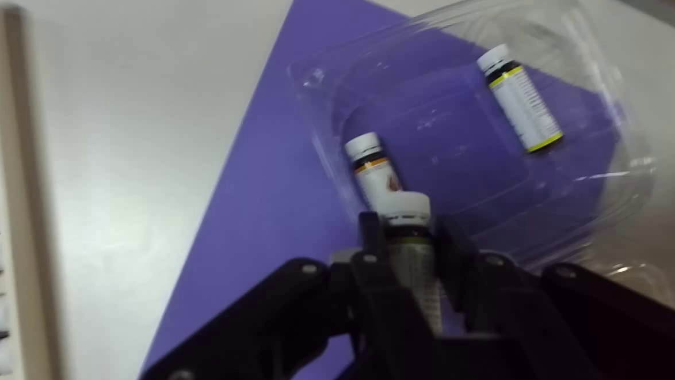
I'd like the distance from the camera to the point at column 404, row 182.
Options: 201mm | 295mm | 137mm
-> 295mm
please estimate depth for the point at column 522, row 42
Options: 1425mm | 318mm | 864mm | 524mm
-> 318mm
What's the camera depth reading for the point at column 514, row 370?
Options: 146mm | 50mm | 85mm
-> 85mm
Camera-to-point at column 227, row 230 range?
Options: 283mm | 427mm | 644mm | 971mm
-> 283mm
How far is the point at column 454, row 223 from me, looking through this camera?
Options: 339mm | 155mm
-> 155mm
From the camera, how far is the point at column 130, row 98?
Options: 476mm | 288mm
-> 288mm
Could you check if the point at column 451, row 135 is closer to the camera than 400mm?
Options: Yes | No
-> Yes
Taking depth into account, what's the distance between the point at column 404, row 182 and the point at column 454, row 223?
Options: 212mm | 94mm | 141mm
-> 141mm
